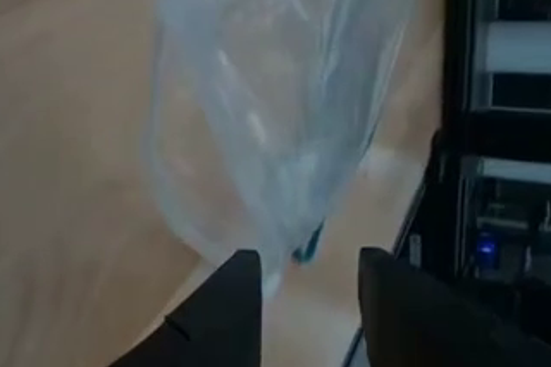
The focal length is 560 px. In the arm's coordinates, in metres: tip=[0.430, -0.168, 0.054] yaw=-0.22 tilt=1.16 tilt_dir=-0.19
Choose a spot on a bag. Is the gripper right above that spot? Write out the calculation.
Bag: pixel (284, 4)
Where the gripper would land: (114, 231)
Error right in the image ≈ 0.103 m
Error up in the image ≈ 0.048 m
Image right, in the arm's axes = (cos(yaw), sin(yaw)) = (cos(-0.22), sin(-0.22)) = (0.976, -0.218)
Image up, in the arm's axes = (-sin(yaw), cos(yaw)) = (0.218, 0.976)
Move = error right × image right + error up × image up = 0.103 × (0.976, -0.218) + 0.048 × (0.218, 0.976) = (0.111, 0.024) m
Goal = tip + move = (0.430, -0.168) + (0.111, 0.024) = (0.541, -0.144) m
Distance to move = √(0.111² + 0.024²) = 0.114 m
Lined up (within 0.02 m)? 0.114 ≥ 0.02, so no
